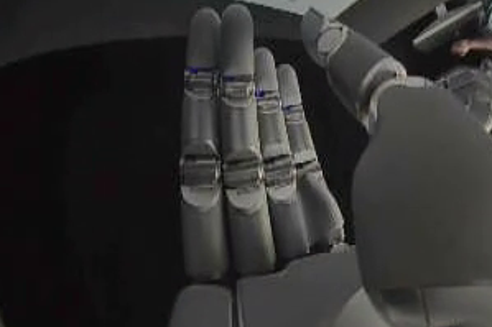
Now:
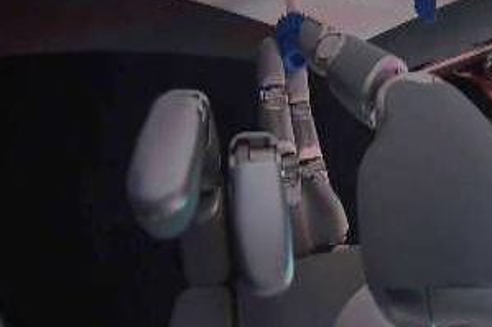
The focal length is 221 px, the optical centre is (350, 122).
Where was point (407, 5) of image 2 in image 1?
out of view
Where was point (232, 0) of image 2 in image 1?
out of view
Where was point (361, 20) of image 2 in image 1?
out of view
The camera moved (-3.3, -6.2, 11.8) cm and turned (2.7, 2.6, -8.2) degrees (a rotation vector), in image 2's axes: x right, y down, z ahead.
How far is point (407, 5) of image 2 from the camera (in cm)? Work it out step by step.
Same point in image 1: out of view, so can't triangulate
Estimated depth ≈ 21.2 cm
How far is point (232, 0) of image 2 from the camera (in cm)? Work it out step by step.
Same point in image 1: out of view, so can't triangulate
Estimated depth ≈ 11.9 cm
